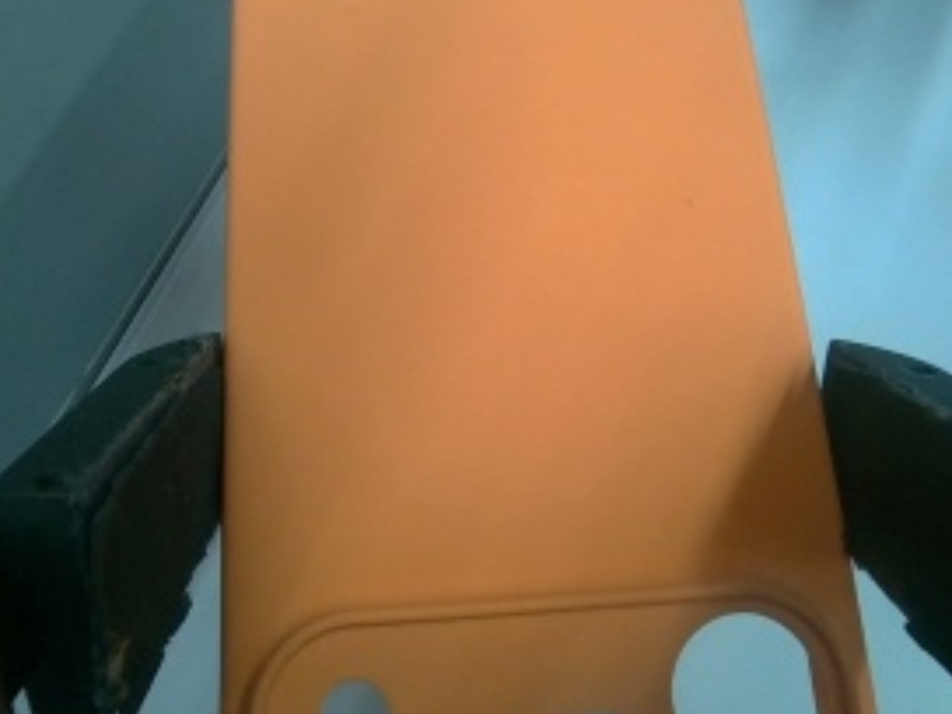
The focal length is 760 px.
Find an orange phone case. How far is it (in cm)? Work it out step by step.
Position in the image: (530, 484)
Endpoints: (229, 332), (806, 332)
Span in pixels = 806 − 229 = 577 px
True span ≈ 6.6 cm
Distance from the camera = focal length × true span ÷ span in pixels = 760 × 6.6 ÷ 577 = 8.7 cm
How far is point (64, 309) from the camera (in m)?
0.171
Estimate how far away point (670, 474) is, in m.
0.081
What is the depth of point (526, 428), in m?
0.083
